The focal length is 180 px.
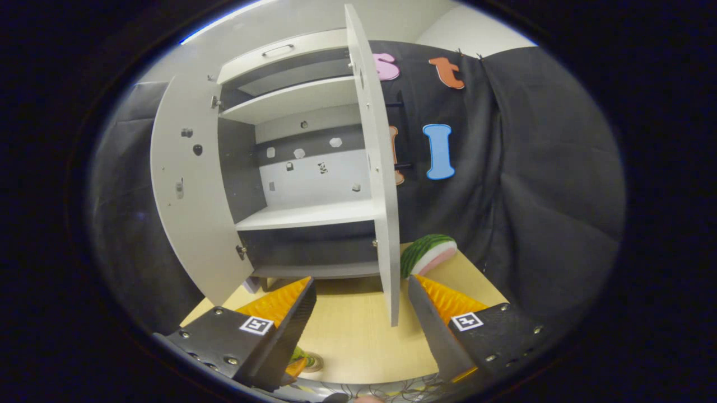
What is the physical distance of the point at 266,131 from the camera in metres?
0.692

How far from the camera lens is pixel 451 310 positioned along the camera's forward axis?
84 mm

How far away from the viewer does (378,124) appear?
20.7cm

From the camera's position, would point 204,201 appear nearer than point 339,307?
Yes

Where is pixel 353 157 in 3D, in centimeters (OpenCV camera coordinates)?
(-2.4, -24.1, 75.6)

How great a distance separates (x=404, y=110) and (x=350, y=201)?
0.565 metres

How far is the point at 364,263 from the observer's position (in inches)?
28.06

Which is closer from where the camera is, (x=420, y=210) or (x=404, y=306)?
(x=404, y=306)

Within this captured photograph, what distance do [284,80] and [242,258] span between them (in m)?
0.887

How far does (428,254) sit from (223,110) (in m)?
1.067

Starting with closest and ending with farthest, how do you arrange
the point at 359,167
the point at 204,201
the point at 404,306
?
1. the point at 204,201
2. the point at 404,306
3. the point at 359,167

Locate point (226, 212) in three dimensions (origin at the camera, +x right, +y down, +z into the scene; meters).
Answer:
(-0.467, 0.027, 0.507)

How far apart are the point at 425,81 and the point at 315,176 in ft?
2.701

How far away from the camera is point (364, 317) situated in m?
0.527

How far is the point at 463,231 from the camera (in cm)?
99.3

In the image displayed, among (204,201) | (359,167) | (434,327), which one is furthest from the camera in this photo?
(359,167)

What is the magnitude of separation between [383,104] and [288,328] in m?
0.269

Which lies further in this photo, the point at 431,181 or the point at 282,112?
the point at 431,181

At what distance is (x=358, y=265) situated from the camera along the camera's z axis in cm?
70.4

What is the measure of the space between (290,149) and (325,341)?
0.869 m

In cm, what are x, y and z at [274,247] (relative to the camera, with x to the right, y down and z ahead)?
(-40.9, 22.4, 78.1)

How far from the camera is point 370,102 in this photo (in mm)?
206

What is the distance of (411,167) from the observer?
0.841 metres
